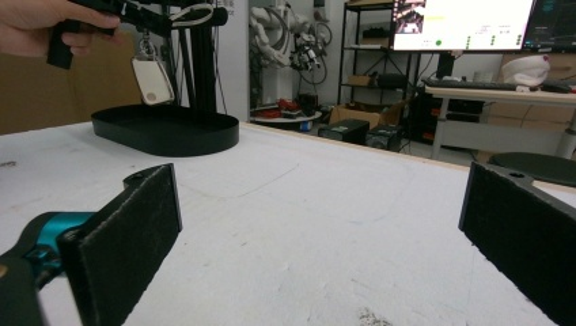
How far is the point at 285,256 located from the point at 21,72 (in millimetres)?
1831

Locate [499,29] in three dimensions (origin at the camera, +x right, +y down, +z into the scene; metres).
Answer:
(0.982, -0.620, 1.360)

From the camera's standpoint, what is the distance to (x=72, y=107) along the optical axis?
1.597 meters

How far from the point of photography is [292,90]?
3.343 meters

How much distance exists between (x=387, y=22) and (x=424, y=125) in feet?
3.663

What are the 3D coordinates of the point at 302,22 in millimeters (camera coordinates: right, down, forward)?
(148, -1432, 3007)

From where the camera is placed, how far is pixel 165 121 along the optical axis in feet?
1.950

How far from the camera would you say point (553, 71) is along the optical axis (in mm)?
1623

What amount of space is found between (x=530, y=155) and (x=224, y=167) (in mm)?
1130

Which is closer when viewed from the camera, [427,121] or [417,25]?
[417,25]

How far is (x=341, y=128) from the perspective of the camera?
5.806 feet

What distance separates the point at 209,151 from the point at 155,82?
0.118 meters

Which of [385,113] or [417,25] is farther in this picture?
[385,113]

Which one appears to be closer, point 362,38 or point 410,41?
point 410,41

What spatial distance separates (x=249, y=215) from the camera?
26.7 cm

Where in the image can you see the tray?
(166, 133)

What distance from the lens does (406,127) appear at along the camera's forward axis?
8.771ft

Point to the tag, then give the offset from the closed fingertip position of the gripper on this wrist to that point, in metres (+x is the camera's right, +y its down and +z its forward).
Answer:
[152, 80], offset (-0.192, -0.118, 0.287)

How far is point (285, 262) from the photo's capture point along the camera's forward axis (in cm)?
20.6
